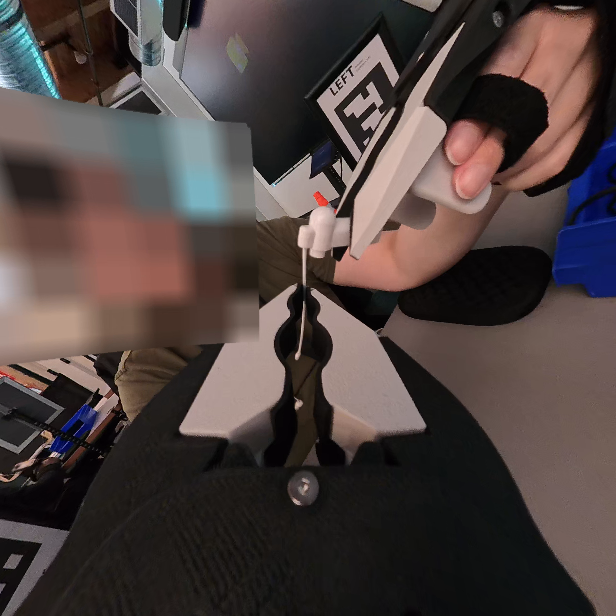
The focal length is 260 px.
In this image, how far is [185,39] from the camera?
63.14 inches

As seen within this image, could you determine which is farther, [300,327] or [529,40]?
[300,327]

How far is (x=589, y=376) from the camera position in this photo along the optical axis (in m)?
0.222

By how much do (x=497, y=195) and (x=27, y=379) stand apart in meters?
3.914

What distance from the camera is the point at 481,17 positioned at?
0.095 meters

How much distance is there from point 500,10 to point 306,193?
3.763 metres

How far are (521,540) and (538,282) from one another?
0.337 m

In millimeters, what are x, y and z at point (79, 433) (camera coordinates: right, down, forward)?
(-1449, 794, 1638)

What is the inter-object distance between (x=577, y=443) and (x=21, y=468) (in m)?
2.092

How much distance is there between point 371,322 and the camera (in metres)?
0.679

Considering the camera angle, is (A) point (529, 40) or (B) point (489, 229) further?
(B) point (489, 229)

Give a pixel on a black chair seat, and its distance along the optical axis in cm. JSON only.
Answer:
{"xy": [473, 286], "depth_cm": 34.2}

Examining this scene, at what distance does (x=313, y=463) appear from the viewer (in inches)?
13.72

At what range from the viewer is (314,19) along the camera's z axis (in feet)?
3.754

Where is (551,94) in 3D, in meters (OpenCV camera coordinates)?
(0.120, -0.105, 0.127)

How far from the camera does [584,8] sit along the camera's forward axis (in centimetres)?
11.9

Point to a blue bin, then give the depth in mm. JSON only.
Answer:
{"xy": [586, 250], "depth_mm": 219}

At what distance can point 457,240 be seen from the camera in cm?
32.0

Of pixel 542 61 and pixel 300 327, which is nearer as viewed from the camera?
pixel 542 61
